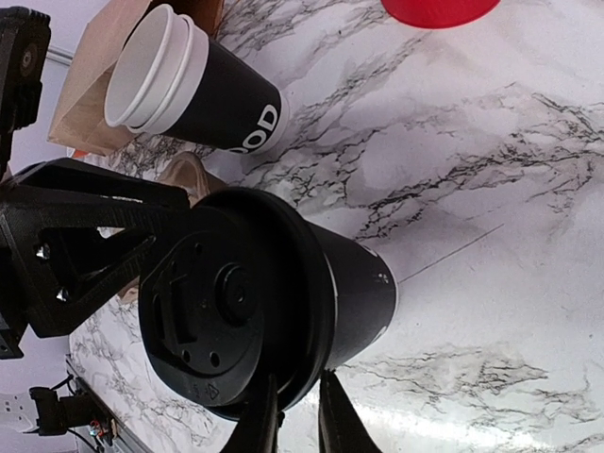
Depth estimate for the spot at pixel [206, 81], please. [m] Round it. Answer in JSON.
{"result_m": 0.18}
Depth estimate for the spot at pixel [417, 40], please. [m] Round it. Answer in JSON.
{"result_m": 0.19}
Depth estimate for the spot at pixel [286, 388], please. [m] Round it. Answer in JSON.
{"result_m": 0.09}
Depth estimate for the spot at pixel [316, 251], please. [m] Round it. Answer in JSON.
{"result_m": 0.10}
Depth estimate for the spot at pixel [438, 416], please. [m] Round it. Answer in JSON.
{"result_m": 0.15}
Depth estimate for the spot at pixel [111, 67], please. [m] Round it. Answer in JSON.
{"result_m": 0.27}
